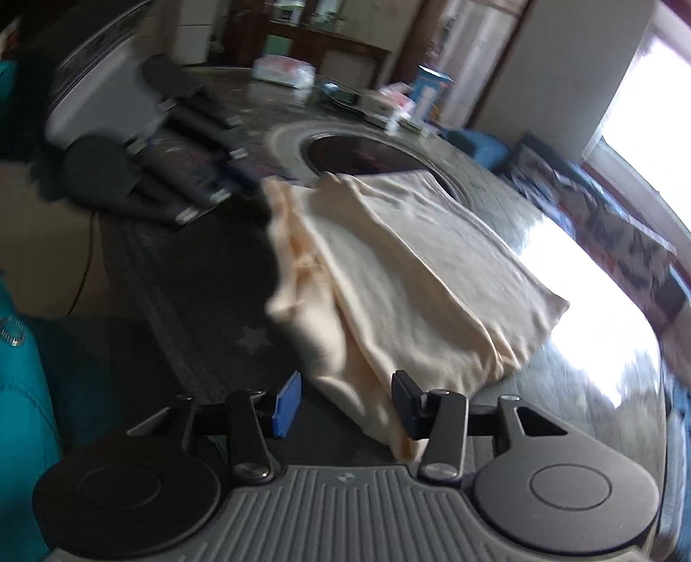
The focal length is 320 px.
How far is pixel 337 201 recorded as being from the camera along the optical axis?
286 millimetres

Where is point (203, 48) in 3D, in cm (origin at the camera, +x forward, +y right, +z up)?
(298.4, -188.8, 332.7)

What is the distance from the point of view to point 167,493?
0.144 feet

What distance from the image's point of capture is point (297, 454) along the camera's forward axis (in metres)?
0.15

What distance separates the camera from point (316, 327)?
192 millimetres

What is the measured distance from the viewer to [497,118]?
1781mm

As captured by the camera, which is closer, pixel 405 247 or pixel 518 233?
pixel 405 247

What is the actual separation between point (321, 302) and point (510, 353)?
0.16 m

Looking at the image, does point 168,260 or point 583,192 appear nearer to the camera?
point 168,260

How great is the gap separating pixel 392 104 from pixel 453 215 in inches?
13.60

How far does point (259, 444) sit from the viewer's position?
6.7cm

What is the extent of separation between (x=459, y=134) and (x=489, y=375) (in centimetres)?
147.5

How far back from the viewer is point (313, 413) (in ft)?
0.57

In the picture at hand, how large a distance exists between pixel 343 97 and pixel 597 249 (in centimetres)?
170.6

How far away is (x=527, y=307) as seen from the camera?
0.989ft

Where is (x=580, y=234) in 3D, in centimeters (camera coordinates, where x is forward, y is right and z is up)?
(151.9, 140.3, 38.7)

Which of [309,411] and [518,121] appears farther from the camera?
[518,121]

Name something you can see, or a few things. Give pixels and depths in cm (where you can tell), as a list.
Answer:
- round dark inset [359,158]: 43.4 cm
- table [497,199]: 51.3 cm
- teal seat [22,389]
